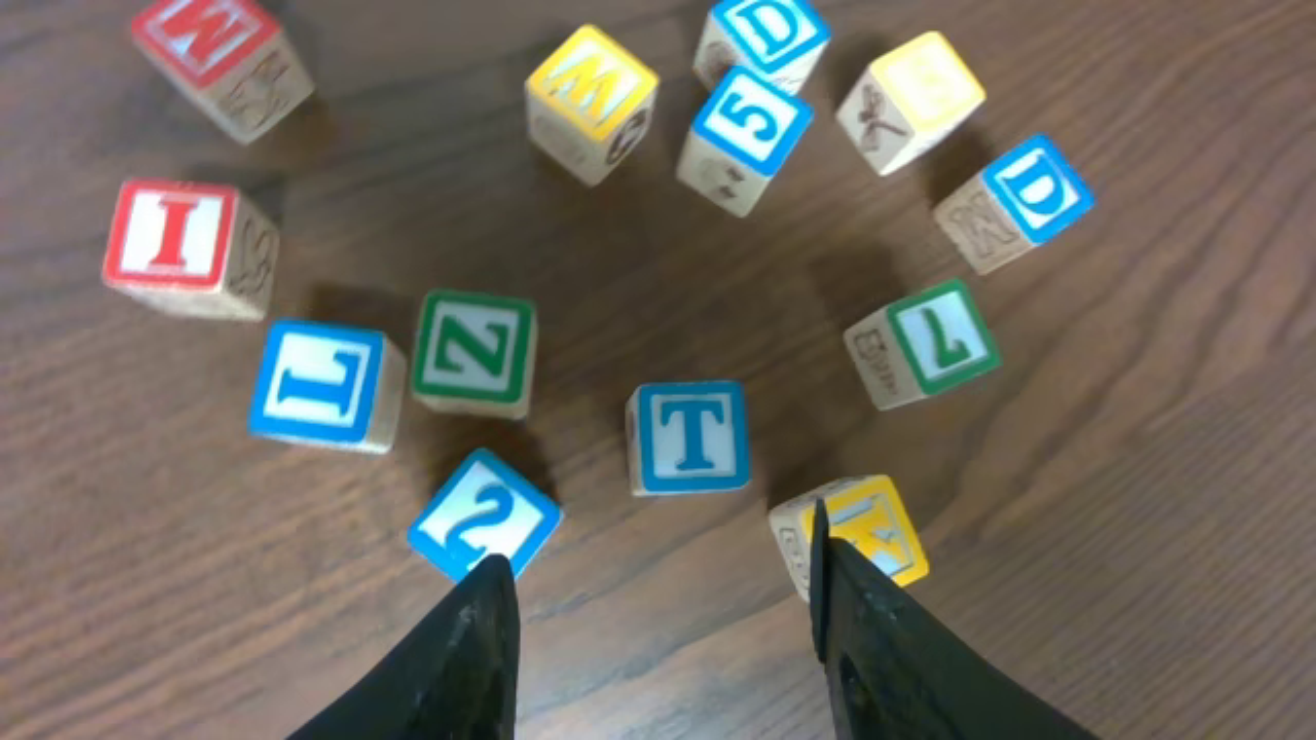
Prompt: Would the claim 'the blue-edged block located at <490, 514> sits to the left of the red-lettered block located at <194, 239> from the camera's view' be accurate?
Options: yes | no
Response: no

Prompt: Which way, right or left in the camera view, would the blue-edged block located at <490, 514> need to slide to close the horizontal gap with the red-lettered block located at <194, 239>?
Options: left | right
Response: left

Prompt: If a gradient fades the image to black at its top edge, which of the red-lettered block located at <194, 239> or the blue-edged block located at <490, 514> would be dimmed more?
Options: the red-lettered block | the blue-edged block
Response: the red-lettered block

